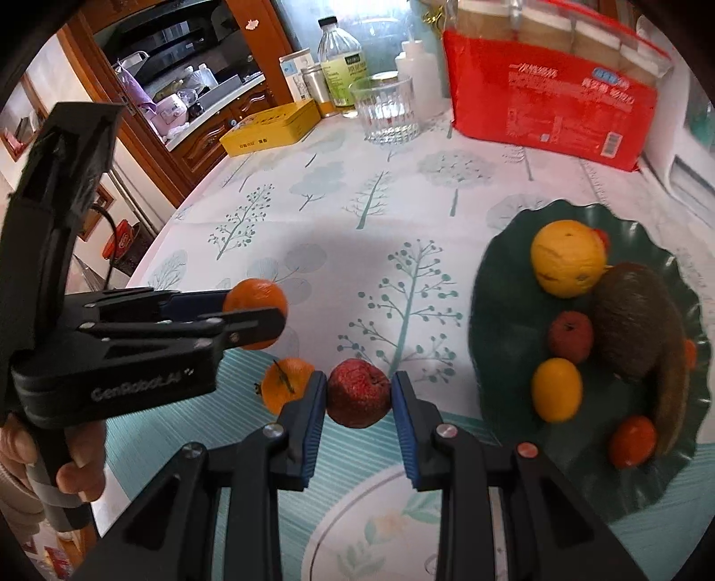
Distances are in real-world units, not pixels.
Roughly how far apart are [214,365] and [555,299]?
0.20 meters

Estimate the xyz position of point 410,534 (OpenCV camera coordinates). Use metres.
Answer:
(0.031, 0.135, 0.119)

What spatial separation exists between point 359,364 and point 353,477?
0.08 m

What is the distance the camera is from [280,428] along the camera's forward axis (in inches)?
3.10

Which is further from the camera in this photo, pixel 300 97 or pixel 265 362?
pixel 300 97

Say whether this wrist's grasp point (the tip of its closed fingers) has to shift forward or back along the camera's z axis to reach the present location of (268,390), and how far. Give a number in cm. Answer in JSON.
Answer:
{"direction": "forward", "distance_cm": 2.7}

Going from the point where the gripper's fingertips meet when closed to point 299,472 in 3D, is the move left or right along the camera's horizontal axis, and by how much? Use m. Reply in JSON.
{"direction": "left", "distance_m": 0.018}

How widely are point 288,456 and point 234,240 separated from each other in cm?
27.7

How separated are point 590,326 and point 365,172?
0.27m

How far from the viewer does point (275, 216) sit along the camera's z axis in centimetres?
28.8

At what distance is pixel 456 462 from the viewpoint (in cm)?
6.4

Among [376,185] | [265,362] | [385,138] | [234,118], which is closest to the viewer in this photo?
[265,362]

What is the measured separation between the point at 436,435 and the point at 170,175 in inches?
50.36

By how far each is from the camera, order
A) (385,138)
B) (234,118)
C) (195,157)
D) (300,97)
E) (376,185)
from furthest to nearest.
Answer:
(234,118) → (195,157) → (300,97) → (385,138) → (376,185)

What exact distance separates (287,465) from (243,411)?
0.455 ft

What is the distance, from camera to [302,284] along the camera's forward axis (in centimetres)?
22.8

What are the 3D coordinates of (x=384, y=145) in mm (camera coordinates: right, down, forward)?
(33, -212, 312)

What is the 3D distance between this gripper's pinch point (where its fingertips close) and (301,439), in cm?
5.5

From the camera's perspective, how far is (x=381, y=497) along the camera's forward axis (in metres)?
0.14

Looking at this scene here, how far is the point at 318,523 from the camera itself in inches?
5.28

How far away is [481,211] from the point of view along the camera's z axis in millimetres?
219

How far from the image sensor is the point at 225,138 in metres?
0.41

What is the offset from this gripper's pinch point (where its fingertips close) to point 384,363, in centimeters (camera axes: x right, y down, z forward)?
(1.6, 0.0, 4.9)

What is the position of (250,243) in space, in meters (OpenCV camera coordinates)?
(-0.119, -0.070, 0.276)

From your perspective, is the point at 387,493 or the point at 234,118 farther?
the point at 234,118

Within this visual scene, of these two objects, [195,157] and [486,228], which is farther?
[195,157]

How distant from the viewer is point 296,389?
0.490 feet
